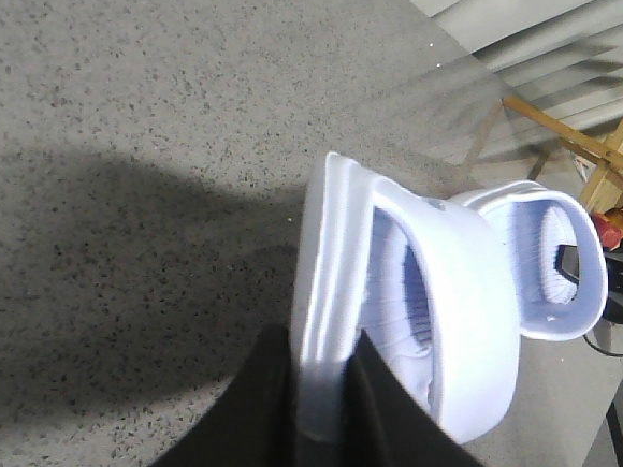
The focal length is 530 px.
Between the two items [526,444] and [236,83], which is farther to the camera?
[526,444]

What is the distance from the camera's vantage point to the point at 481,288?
0.16m

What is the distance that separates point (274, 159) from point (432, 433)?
0.910 feet

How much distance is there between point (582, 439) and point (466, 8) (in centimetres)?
64.4

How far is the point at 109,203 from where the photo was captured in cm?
23.3

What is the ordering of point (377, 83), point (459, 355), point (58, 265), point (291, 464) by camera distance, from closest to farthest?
point (291, 464) → point (459, 355) → point (58, 265) → point (377, 83)

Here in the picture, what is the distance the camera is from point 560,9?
730 mm

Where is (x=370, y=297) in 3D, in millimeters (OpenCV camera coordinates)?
(20, 22, 186)

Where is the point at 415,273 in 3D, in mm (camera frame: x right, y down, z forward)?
(38, 14, 193)

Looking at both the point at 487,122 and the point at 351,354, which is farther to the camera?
the point at 487,122

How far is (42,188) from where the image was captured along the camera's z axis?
21.0cm

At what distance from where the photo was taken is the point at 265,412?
79 mm

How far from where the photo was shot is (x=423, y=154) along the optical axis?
1.856ft

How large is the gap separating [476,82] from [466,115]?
0.11 m

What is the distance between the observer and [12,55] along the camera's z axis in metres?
0.21

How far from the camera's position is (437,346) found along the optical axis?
13.8cm

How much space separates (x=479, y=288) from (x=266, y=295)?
0.16 meters

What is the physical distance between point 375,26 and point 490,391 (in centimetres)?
45.1

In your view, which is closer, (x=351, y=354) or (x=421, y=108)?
(x=351, y=354)

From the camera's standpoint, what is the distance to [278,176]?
33.9cm

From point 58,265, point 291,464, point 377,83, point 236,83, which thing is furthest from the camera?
point 377,83

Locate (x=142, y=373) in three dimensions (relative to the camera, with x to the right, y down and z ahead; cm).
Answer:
(-7.1, 5.9, 22.8)

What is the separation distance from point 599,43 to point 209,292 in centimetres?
88.2
